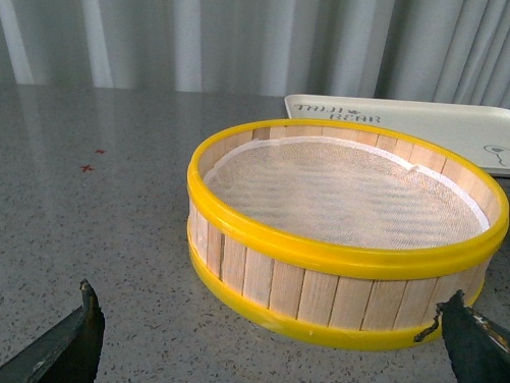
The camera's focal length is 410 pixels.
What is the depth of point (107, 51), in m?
0.673
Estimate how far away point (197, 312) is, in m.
0.254
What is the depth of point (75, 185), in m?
0.395
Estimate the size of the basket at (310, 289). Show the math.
True size ~ 18.1 cm
Edge pixels: (190, 209), (490, 259)
Size in pixels = sqrt((490 - 190)**2 + (259 - 209)**2) = 304 px
